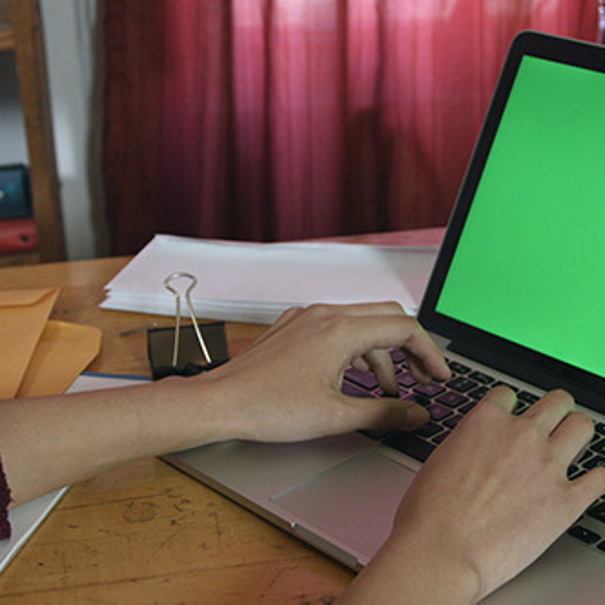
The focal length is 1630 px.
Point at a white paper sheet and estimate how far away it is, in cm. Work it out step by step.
Position in the image: (268, 276)
Opposite edges: (108, 287), (429, 272)
Span in the image = √((429 − 108)² + (287 − 272)²) = 321 px
Physical span ≈ 24.3 cm
Depth = focal length × physical span ÷ span in the image = 1630 × 24.3 ÷ 321 = 123.4 cm
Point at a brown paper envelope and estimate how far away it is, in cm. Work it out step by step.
Position in the image: (59, 358)
Opposite edges: (24, 396), (90, 327)
Span in the image = √((90 − 24)² + (396 − 327)²) = 95 px
Physical span ≈ 6.5 cm
Depth = focal length × physical span ÷ span in the image = 1630 × 6.5 ÷ 95 = 111.5 cm
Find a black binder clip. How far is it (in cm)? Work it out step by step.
Position in the image: (186, 339)
Opposite edges: (186, 274), (186, 374)
Span in the image = 374 − 274 = 100 px
Physical span ≈ 6.7 cm
Depth = focal length × physical span ÷ span in the image = 1630 × 6.7 ÷ 100 = 109.2 cm
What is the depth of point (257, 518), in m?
0.933
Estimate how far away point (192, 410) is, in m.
0.967
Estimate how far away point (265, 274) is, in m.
1.236
